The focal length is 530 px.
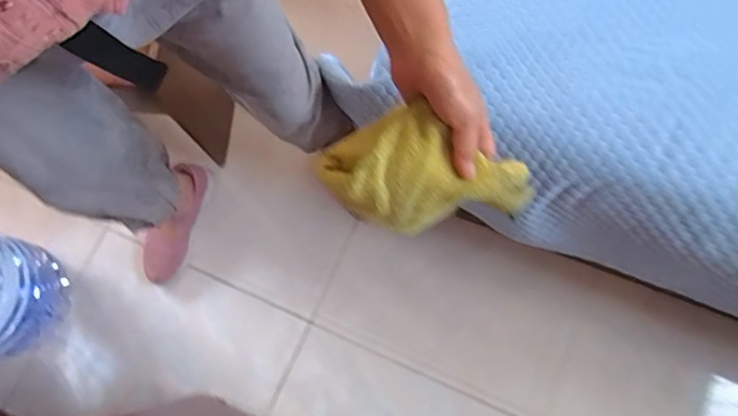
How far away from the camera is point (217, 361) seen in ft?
3.77

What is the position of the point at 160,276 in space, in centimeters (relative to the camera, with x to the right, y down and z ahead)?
(-45.3, 15.0, 116.0)

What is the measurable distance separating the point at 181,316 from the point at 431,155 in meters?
0.89

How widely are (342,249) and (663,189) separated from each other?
68.3cm

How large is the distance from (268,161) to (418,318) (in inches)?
19.47

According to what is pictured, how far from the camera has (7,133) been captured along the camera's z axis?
61.7cm

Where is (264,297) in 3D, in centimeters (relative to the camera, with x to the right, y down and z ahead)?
(-23.2, 19.9, 118.4)

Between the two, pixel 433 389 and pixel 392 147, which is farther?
pixel 433 389

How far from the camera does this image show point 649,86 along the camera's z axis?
694 millimetres

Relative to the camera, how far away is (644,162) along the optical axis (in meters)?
0.67

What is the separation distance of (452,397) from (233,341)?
48.3cm

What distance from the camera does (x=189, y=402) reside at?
3.644 feet

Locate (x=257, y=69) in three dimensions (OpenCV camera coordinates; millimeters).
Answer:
(-144, -178, 687)

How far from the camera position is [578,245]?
881mm

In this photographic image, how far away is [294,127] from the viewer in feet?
2.63

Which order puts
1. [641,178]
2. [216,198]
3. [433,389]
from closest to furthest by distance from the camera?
[641,178]
[433,389]
[216,198]

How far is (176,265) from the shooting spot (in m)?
1.17

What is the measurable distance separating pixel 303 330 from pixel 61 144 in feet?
2.08

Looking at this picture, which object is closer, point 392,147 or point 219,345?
point 392,147

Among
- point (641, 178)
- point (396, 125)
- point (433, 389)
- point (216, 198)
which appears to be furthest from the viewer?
point (216, 198)

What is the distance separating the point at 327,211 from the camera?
1.22 metres

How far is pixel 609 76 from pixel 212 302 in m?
0.91
